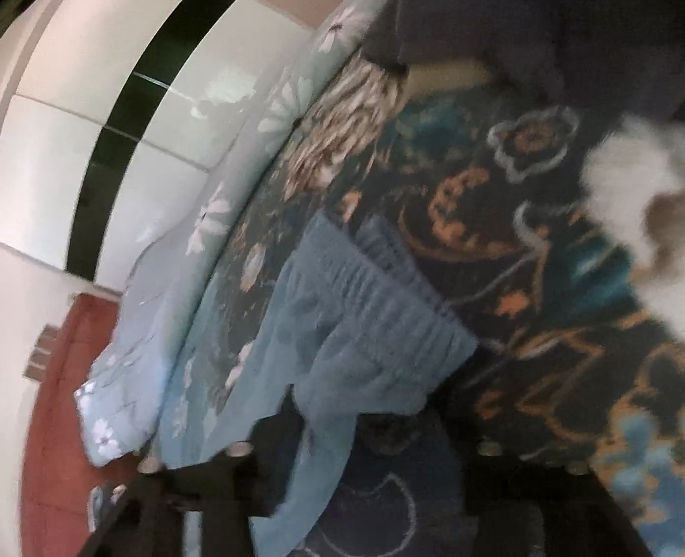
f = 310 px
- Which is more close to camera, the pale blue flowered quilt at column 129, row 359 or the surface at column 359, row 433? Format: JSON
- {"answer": "surface at column 359, row 433"}
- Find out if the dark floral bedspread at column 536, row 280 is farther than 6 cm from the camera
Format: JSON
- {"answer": true}
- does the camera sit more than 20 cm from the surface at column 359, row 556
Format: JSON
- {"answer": false}
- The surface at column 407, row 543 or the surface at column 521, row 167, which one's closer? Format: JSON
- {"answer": "surface at column 407, row 543"}
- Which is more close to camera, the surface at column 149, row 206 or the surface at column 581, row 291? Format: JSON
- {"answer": "surface at column 581, row 291"}
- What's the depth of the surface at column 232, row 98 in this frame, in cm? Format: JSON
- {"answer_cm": 142.4}
